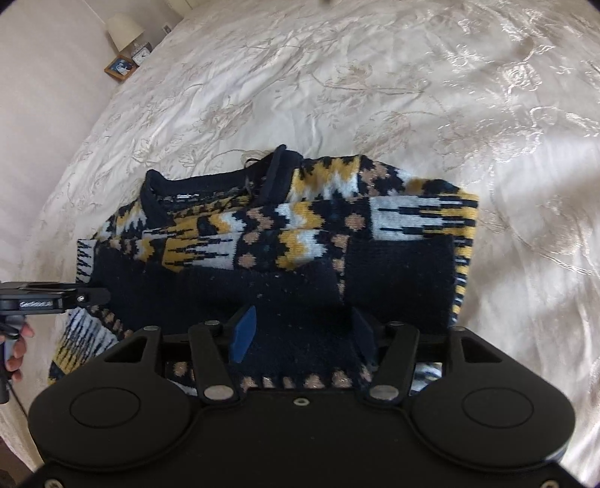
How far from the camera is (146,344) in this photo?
0.241 feet

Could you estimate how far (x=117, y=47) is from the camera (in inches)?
40.32

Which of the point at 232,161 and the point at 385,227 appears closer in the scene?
the point at 385,227

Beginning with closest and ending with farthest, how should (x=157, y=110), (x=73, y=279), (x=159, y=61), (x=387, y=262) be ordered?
(x=387, y=262)
(x=73, y=279)
(x=157, y=110)
(x=159, y=61)

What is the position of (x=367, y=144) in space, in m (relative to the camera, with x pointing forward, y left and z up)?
(0.209, -0.050, 0.083)

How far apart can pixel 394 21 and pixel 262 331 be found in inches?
16.24

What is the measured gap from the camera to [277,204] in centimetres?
20.3

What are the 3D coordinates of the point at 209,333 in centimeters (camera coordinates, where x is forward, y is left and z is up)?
(8.5, 3.2, -2.9)

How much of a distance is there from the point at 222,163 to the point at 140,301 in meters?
0.156

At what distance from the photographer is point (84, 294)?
0.209 metres

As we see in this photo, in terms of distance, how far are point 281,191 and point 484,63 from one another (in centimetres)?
24.6

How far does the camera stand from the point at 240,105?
0.300m

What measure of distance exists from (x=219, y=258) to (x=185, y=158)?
0.554 feet

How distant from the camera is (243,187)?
0.237m

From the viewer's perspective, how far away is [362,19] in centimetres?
31.2

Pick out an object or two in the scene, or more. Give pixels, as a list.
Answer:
- lamp (125, 32)

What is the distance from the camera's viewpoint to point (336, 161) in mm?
197

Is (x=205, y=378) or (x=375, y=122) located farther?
(x=375, y=122)
